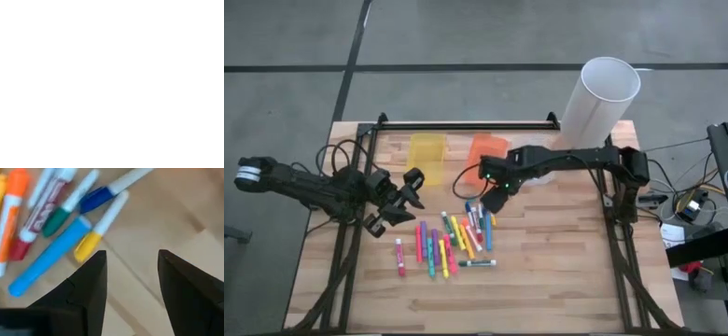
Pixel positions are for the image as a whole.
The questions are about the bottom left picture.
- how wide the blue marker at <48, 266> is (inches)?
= 0.7
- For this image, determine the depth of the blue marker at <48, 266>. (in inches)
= 9.1
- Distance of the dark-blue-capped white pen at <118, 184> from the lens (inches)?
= 8.5
